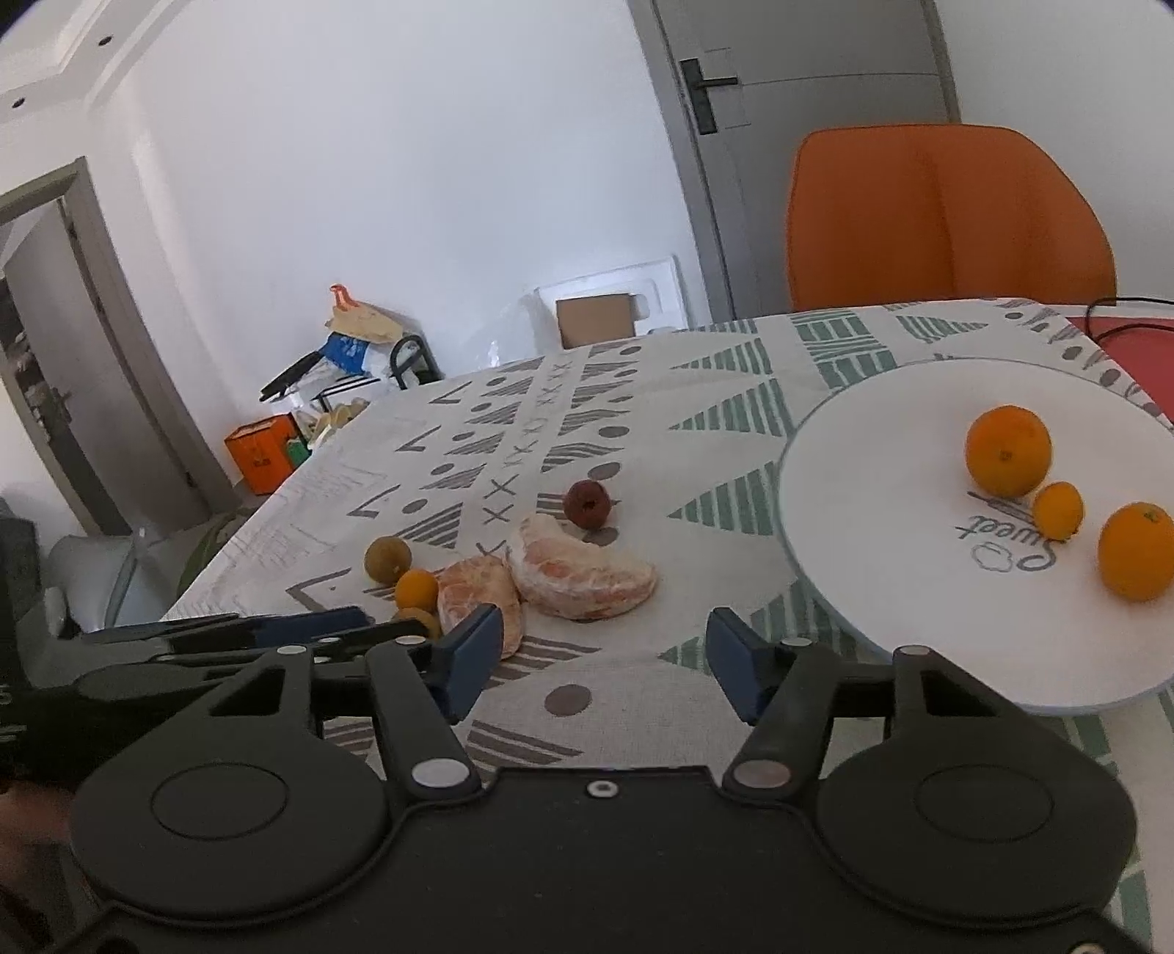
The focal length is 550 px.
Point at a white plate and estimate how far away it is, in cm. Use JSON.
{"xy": [882, 518], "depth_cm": 21.0}
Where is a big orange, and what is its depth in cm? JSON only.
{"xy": [1009, 442], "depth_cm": 18.4}
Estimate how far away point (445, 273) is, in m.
1.703
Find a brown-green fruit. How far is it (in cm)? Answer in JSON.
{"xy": [385, 561], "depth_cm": 27.9}
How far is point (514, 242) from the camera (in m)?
1.604
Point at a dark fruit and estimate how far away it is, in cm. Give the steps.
Location: (585, 505)
Edges: (576, 525), (598, 482)
Apparent span = sqrt((598 - 576)^2 + (525 - 482)^2) = 48 px
True span: about 2.4 cm
Distance = focal length * true span / apparent span = 550 * 2.4 / 48 = 27.5 cm
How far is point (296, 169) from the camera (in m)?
1.521
